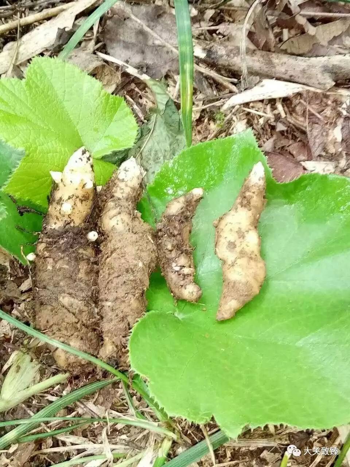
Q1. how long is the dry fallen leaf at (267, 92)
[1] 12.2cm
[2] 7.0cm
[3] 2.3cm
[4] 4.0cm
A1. [2] 7.0cm

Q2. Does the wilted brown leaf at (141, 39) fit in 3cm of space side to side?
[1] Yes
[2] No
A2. [2] No

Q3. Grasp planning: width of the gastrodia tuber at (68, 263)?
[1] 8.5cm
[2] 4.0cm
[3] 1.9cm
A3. [2] 4.0cm

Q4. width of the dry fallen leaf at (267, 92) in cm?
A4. 1.4cm

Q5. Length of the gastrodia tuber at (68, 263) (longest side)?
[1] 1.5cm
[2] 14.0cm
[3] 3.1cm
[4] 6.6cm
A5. [2] 14.0cm

